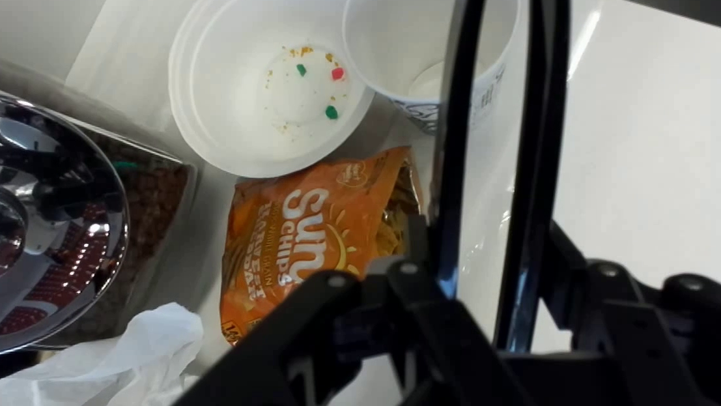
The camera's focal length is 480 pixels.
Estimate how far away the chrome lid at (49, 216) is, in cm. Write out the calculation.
Actual span ~ 11.6 cm
Endpoints: (49, 113), (49, 337)
Span in pixels = 337 - 113 = 224 px
Depth = focal length * actual span / span in pixels = 480 * 11.6 / 224 = 24.9 cm
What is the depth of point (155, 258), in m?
0.311
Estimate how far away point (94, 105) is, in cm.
28.8
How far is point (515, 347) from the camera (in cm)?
15.0
